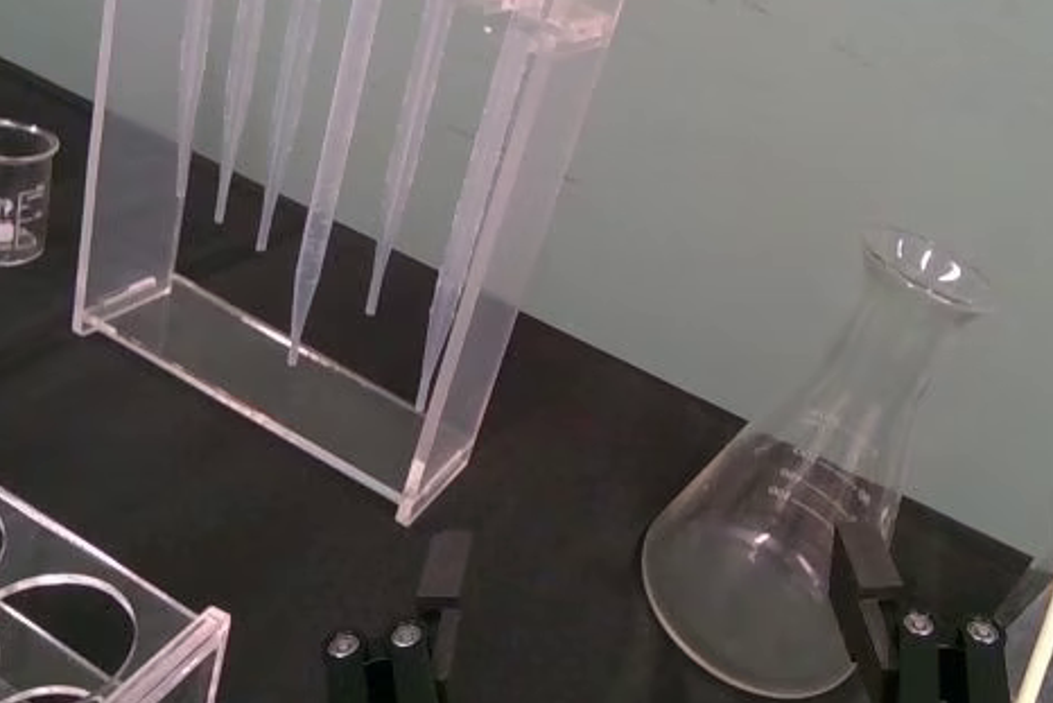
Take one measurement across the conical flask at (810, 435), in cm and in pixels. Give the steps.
Real size ≈ 15.5 cm
Opposite edges: (721, 676), (888, 229)
Size in the image = √((888 − 721)² + (676 − 229)²) = 477 px
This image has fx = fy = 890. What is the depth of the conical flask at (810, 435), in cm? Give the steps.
Distance = focal length × real size / size in the image = 890 × 15.5 / 477 = 28.9 cm
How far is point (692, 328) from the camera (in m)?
0.724
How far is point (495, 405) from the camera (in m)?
0.381
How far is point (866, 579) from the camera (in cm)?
15.8
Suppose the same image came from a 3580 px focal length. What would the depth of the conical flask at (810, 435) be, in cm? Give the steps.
Distance = focal length × real size / size in the image = 3580 × 15.5 / 477 = 116.3 cm
